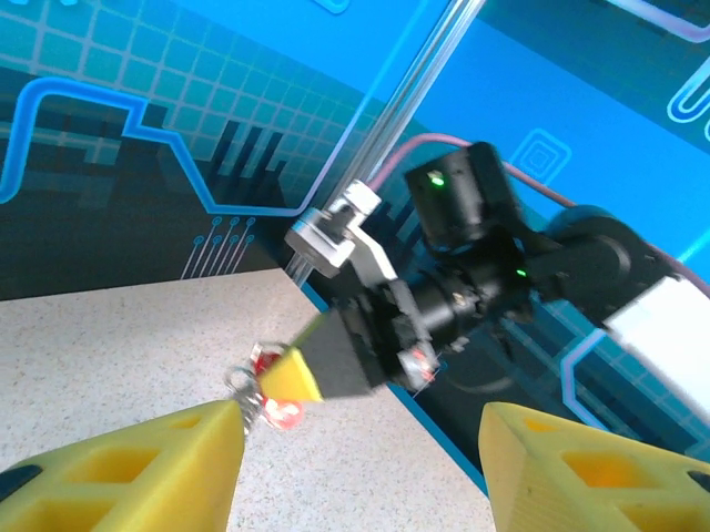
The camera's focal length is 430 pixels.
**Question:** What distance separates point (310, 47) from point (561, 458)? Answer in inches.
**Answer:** Roughly 24.6 inches.

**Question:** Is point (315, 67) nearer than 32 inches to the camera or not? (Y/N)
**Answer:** Y

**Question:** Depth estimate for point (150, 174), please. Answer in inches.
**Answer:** Its depth is about 21.8 inches.

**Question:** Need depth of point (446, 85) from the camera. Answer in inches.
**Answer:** The camera is 29.7 inches from point (446, 85).

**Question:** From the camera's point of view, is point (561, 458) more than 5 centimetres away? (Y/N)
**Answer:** Y

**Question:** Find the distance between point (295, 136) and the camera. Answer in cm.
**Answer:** I'd say 69.0 centimetres.

